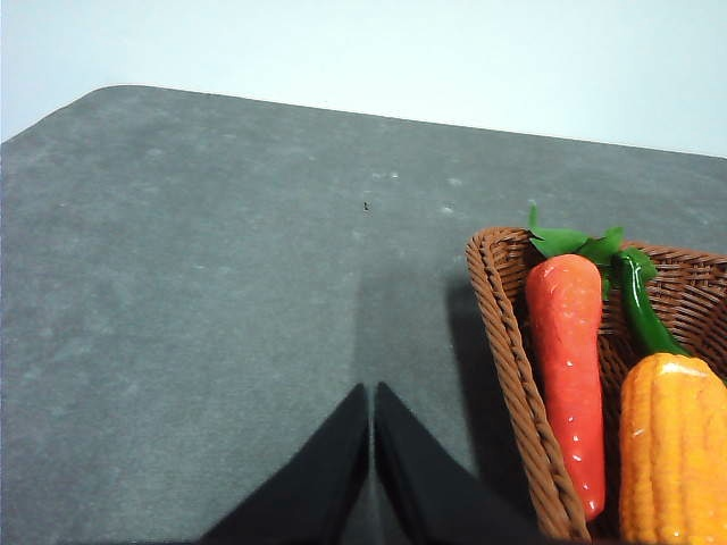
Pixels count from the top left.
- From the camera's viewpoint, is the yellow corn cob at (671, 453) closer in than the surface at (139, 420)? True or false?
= True.
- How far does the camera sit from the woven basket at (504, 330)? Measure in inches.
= 9
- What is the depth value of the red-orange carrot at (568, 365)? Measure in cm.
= 25
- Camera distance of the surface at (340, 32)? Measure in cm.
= 65
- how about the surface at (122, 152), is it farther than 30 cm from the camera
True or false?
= True.
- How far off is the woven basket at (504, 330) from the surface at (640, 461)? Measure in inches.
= 3
